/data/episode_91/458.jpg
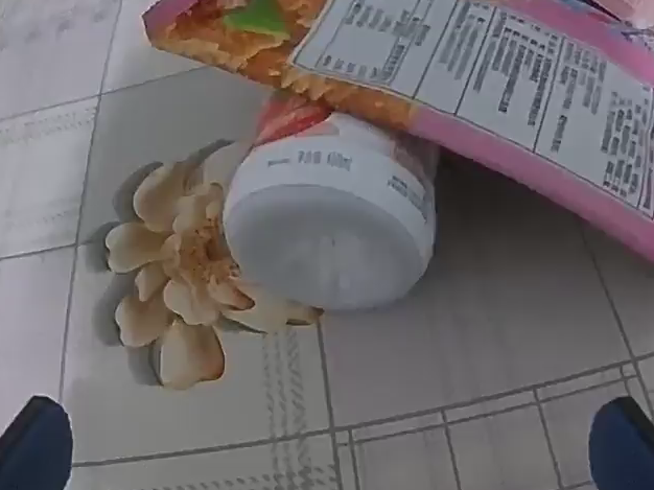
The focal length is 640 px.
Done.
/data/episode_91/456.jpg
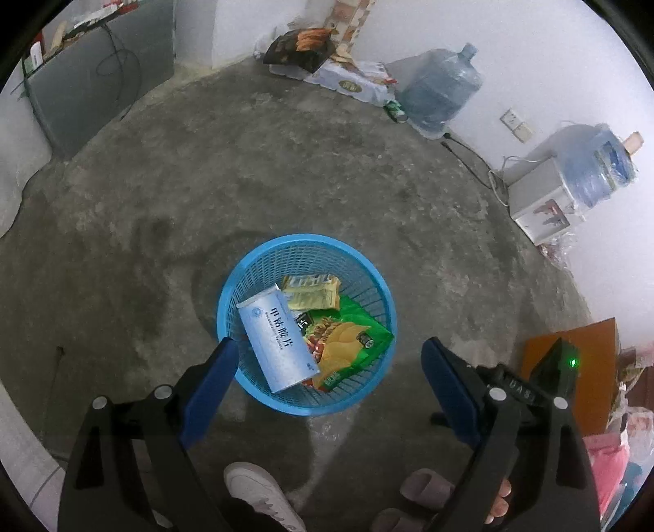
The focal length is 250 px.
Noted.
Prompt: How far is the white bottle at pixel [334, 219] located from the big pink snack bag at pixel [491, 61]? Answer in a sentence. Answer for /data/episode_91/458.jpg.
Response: The straight-line distance between the white bottle at pixel [334, 219] and the big pink snack bag at pixel [491, 61] is 71 mm.

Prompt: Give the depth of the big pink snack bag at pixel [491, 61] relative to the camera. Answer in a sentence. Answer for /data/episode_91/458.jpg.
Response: The camera depth at the big pink snack bag at pixel [491, 61] is 191 mm.

